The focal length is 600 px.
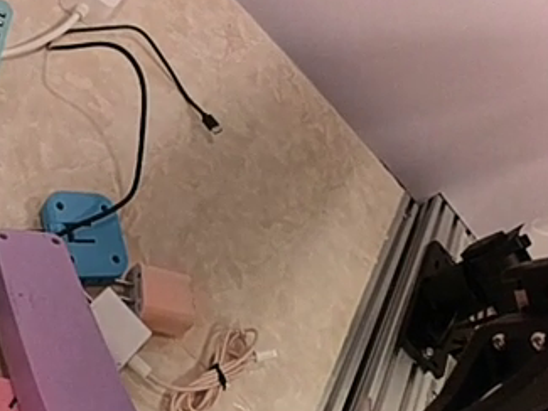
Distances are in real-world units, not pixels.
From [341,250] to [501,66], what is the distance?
1.084ft

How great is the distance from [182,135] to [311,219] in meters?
0.157

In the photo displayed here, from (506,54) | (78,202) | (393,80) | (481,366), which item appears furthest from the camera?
(393,80)

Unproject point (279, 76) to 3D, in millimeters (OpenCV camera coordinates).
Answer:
(4, -154, 706)

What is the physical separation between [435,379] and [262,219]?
259 mm

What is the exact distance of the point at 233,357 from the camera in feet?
1.454

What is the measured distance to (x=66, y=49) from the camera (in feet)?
1.607

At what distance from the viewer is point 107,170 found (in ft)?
1.494

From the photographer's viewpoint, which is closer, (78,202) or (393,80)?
(78,202)

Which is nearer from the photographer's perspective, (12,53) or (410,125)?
(12,53)

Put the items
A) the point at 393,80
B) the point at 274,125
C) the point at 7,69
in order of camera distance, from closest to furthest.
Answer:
1. the point at 7,69
2. the point at 274,125
3. the point at 393,80

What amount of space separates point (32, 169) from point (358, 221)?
369mm

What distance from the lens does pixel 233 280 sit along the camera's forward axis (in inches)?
19.14

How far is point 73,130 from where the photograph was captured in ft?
1.483

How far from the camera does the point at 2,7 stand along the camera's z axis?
406 mm

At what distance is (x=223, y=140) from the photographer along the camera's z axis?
57.1cm

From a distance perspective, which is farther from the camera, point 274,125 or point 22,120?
point 274,125

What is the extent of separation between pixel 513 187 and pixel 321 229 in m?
0.347

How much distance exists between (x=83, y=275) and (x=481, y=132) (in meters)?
0.581

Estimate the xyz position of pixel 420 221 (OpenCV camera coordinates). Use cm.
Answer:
(19.1, 2.0, 76.4)

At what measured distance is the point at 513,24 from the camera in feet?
2.230

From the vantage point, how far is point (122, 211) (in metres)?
0.447

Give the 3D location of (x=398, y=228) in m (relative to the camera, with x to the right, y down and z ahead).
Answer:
(0.151, 0.027, 0.713)
